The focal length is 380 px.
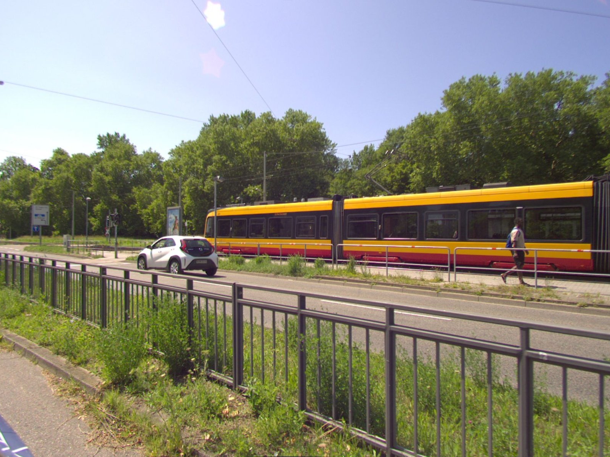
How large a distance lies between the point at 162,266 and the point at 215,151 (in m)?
57.6

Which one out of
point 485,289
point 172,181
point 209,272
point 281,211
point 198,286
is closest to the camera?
point 485,289

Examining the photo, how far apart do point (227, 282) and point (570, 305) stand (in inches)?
360

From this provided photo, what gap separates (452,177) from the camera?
50.4 meters

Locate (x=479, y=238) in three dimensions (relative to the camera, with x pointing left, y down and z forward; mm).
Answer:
(-7044, 401, 15660)

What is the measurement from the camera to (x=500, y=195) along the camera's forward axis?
50.0 ft

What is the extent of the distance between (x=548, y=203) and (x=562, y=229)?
101cm

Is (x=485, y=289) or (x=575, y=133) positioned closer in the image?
(x=485, y=289)

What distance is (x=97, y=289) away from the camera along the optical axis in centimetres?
917

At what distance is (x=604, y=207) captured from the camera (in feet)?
43.7

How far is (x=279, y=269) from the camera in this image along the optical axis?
1426cm

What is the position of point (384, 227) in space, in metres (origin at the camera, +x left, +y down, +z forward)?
(-3.80, -0.03, 18.45)

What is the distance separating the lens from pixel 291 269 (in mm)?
13836

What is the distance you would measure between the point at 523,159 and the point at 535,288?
145 ft

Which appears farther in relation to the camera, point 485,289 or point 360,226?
point 360,226

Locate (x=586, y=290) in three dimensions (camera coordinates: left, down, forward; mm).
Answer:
(-6845, 1475, 9560)

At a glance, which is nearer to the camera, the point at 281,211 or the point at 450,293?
the point at 450,293

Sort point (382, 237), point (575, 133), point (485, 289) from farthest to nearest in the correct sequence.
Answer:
point (575, 133)
point (382, 237)
point (485, 289)

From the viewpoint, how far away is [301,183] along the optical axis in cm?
6467

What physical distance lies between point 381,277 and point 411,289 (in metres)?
1.49

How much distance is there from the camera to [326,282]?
12568 millimetres

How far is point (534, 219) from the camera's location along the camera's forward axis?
16.5m

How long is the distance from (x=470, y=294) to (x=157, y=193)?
77.8 meters
